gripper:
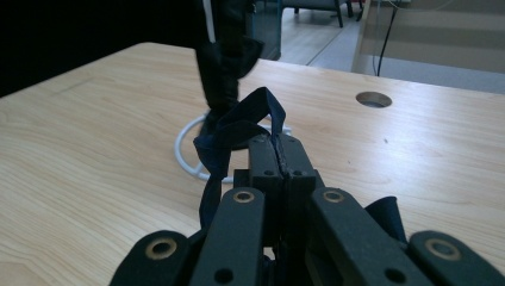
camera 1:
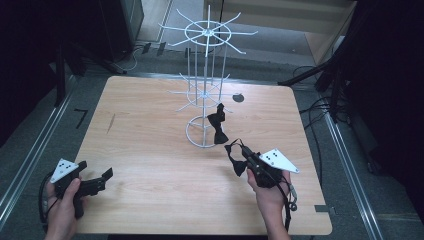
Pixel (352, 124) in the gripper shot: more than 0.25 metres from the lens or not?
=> Yep
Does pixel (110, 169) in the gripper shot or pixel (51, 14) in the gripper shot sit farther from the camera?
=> Pixel (51, 14) in the gripper shot
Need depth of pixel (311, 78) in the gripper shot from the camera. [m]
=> About 0.438 metres
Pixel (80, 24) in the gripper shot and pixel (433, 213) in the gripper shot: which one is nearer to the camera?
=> Pixel (433, 213) in the gripper shot
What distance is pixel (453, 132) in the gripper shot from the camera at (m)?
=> About 0.310 metres
